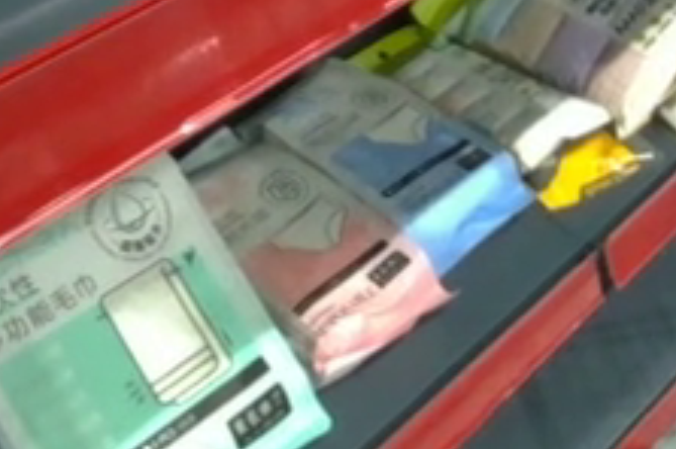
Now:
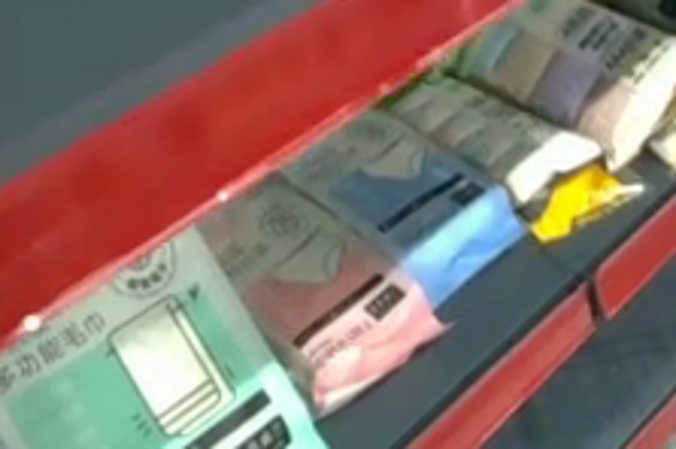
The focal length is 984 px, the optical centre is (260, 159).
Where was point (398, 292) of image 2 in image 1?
[403, 259]
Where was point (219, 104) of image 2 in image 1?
[212, 9]
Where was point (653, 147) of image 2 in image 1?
[663, 114]
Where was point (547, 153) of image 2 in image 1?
[554, 119]
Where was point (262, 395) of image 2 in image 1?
[260, 363]
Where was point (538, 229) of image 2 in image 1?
[546, 197]
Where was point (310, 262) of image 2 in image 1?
[311, 228]
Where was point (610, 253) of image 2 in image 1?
[621, 222]
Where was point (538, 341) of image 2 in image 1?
[545, 311]
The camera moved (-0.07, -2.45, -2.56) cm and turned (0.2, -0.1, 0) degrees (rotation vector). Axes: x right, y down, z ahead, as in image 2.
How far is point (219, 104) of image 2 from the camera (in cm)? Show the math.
Same point in image 1: (212, 9)
Lens distortion: small
With the camera's turn undone = (212, 9) rotated by (-0.2, 0.1, 0) degrees = (214, 13)
Parallax in y = 13 − 104 = -91 px
Pixels from centre = 13 − 159 = -146 px
Depth = (focal length × move down − pixels from centre × move ahead) / parallax = (984 × (-2.45) − (-146) × (-2.56)) / (-91) = (-2410.8 − 373.76) / (-91) = -2784.56 / (-91) = 30.6 cm
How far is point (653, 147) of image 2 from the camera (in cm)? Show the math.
Same point in image 1: (663, 114)
Lens distortion: small
With the camera's turn undone = (663, 114) rotated by (-0.2, 0.1, 0) degrees = (665, 117)
Parallax in y = 117 − 147 = -30 px
Pixels from centre = 117 − 159 = -42 px
Depth = (focal length × move down − pixels from centre × move ahead) / parallax = (984 × (-2.45) − (-42) × (-2.56)) / (-30) = (-2410.8 − 107.52) / (-30) = -2518.32 / (-30) = 83.9 cm
